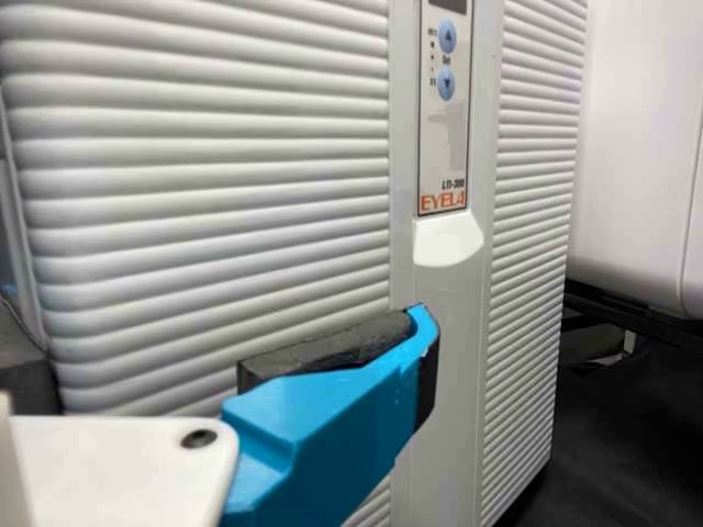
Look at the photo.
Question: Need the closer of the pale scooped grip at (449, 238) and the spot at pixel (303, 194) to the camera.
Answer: The spot at pixel (303, 194) is the nearer one.

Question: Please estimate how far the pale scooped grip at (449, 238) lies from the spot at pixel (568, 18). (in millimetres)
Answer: Looks like 165mm.

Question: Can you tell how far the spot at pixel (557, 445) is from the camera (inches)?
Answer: I'd say 16.6in.

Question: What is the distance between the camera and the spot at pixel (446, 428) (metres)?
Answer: 0.249m or so.

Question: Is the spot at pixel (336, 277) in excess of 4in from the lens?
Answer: Yes.

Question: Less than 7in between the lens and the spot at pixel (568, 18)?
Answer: No.

